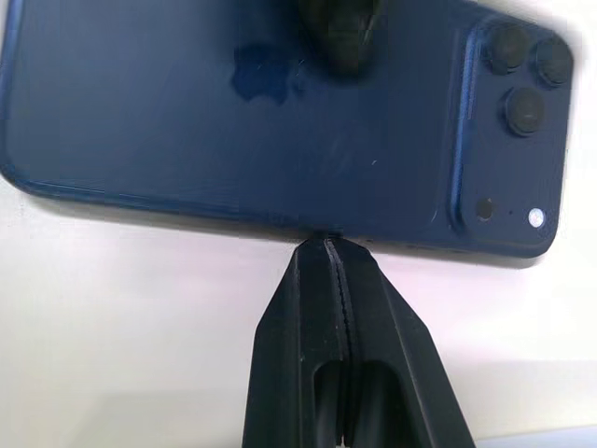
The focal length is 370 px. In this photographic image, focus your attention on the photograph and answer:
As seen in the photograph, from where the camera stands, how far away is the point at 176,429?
88 mm

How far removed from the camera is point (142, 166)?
0.086m

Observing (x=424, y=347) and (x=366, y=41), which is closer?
(x=424, y=347)

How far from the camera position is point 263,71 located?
0.091 m

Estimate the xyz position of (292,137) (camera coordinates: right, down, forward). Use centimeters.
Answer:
(0.0, -2.2, 9.2)

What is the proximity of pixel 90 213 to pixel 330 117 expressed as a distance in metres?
0.064

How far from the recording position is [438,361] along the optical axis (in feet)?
0.196

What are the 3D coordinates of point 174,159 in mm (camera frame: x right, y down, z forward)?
(-28, -15, 87)

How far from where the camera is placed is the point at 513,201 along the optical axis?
0.370ft

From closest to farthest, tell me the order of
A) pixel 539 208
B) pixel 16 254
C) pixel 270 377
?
1. pixel 270 377
2. pixel 16 254
3. pixel 539 208

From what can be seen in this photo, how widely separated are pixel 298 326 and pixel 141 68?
0.069 metres

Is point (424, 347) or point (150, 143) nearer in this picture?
point (424, 347)

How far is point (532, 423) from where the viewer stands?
0.389ft

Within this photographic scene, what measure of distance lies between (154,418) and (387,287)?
65mm

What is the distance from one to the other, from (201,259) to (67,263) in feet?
0.102

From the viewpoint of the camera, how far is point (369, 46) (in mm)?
99

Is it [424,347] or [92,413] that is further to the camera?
[92,413]

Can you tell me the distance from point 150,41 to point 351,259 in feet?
0.225

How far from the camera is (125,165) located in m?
0.085

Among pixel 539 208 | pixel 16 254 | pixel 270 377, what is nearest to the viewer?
pixel 270 377

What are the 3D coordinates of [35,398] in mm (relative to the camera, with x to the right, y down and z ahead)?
(-59, 40, 83)

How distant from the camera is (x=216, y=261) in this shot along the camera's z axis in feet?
0.305

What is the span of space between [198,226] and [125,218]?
17 millimetres
